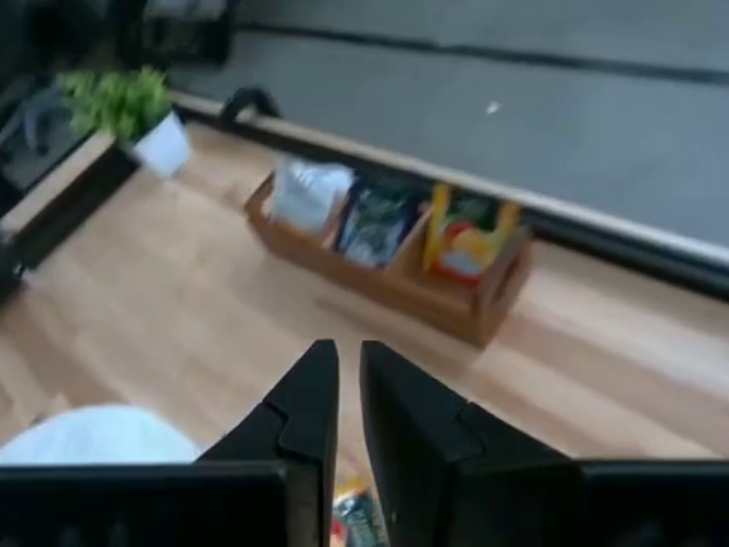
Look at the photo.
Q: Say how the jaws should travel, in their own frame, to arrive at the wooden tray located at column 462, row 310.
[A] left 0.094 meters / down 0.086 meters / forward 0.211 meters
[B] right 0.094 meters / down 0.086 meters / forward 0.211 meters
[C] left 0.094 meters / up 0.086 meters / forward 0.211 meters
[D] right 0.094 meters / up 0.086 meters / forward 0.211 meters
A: [B] right 0.094 meters / down 0.086 meters / forward 0.211 meters
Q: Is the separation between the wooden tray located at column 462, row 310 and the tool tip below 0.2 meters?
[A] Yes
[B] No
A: [B] No
